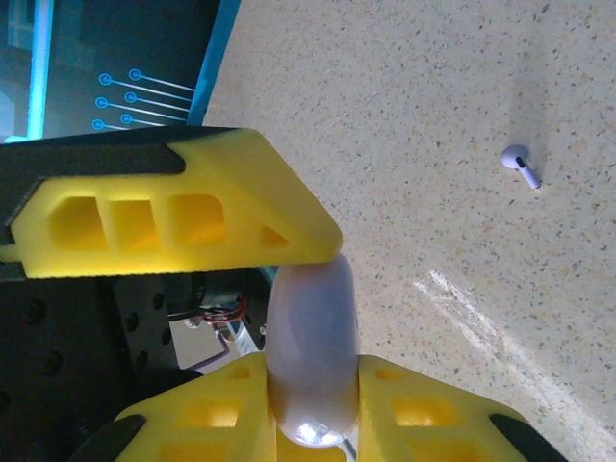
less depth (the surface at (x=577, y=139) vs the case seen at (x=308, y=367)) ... The case seen at (x=308, y=367).
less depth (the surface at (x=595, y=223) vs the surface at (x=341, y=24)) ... The surface at (x=595, y=223).
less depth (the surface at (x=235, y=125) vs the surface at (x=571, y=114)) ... The surface at (x=571, y=114).
